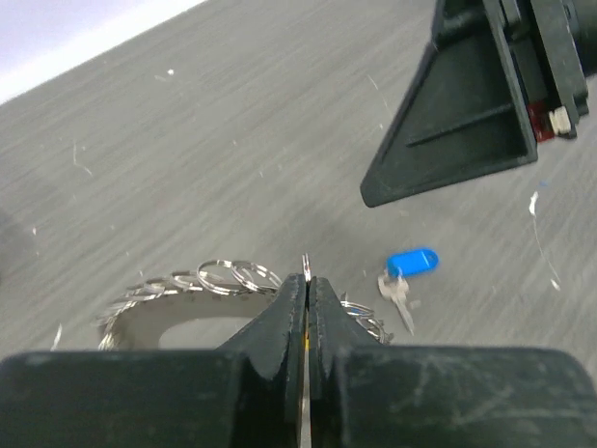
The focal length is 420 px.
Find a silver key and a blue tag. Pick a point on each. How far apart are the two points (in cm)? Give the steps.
Silver key: pixel (393, 287), depth ≈ 35.8 cm
Blue tag: pixel (416, 261), depth ≈ 36.7 cm
Offset across the image ≈ 3.1 cm
Depth offset = 36.7 - 35.8 = 0.9 cm
Straight-line distance = √(offset across the image² + depth offset²) = √(3.1² + 0.9²) = 3.2 cm
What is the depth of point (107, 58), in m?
0.554
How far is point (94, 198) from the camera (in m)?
0.419
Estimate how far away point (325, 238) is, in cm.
38.7
